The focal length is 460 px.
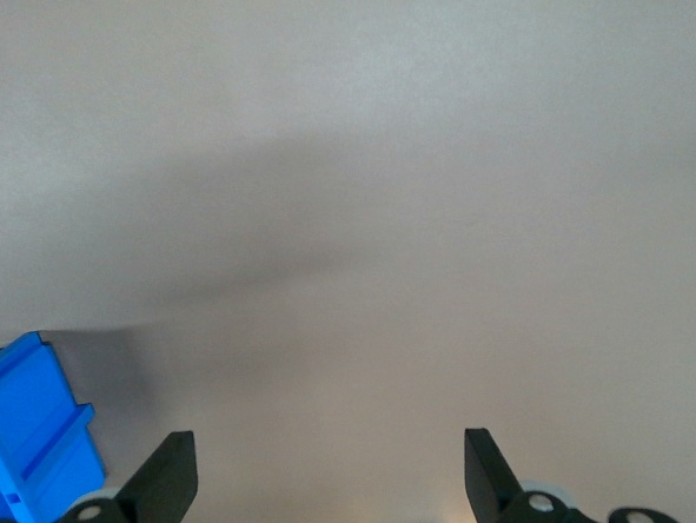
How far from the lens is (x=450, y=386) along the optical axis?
62.2cm

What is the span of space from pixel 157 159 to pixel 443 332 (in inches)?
15.98

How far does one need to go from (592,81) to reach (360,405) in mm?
492

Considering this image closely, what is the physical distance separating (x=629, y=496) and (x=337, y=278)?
59.0 cm

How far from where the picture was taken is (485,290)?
57.8 cm

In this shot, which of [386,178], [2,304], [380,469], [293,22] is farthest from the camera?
[380,469]

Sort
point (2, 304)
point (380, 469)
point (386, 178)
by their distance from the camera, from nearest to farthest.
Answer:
point (386, 178), point (2, 304), point (380, 469)

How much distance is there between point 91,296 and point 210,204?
0.19 metres

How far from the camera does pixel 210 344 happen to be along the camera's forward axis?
23.27 inches

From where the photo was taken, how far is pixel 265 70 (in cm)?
49.1

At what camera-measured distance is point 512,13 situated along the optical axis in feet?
1.57

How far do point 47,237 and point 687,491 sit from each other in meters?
0.99

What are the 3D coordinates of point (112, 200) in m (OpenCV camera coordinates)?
(-0.271, -0.070, 0.530)

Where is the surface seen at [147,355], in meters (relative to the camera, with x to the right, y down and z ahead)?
(-0.259, 0.122, 0.593)

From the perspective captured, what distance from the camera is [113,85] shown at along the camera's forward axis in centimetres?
49.2

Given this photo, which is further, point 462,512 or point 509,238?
point 462,512

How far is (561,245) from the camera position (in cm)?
56.2

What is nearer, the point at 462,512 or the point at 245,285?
the point at 245,285

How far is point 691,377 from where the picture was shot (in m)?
0.63

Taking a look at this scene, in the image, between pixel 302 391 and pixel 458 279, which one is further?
pixel 302 391

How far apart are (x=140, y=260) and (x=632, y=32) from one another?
0.62 metres

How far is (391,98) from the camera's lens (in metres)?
0.50

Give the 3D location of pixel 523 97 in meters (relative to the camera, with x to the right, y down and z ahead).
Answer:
(0.197, -0.184, 0.506)
